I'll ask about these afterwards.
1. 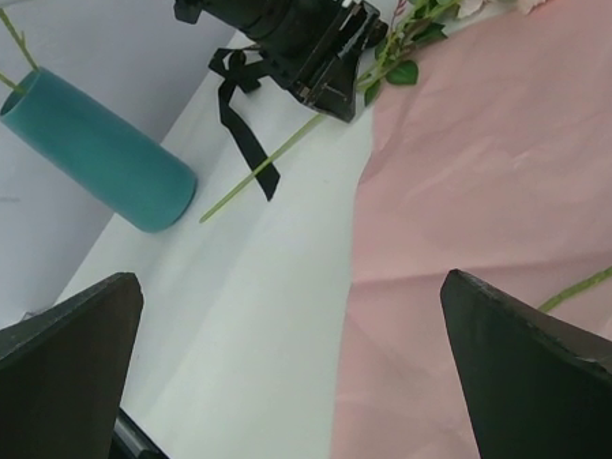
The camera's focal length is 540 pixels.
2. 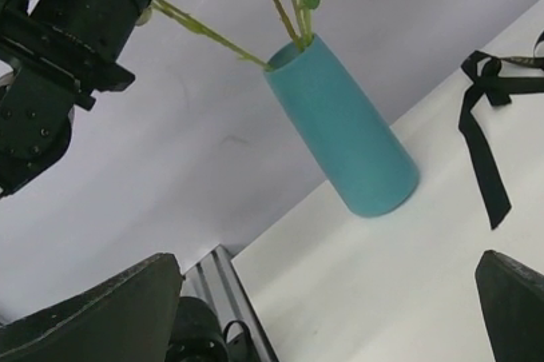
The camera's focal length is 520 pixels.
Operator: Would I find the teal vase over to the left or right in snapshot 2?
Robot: right
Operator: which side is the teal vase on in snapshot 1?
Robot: left
